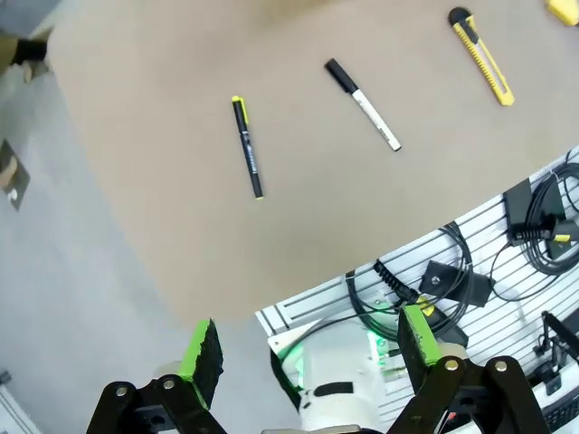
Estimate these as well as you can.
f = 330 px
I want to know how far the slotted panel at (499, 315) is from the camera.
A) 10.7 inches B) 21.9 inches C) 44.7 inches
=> B
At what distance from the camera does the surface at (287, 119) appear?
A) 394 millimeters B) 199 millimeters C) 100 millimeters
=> A
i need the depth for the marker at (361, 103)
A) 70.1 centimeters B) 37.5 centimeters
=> B
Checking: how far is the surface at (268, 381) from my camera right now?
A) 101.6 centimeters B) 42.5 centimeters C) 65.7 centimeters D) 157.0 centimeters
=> D
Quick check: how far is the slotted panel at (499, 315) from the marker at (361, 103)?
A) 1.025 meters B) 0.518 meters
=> B
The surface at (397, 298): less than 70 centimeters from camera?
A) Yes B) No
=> A
